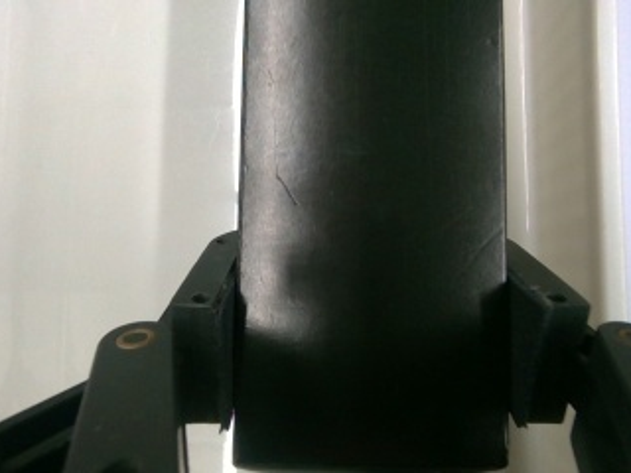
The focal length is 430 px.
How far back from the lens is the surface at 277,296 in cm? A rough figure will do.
about 8 cm
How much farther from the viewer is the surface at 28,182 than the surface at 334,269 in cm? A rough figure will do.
about 5 cm
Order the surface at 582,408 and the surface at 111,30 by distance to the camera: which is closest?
the surface at 582,408
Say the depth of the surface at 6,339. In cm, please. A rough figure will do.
about 13 cm
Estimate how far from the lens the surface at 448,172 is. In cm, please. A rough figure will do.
about 8 cm
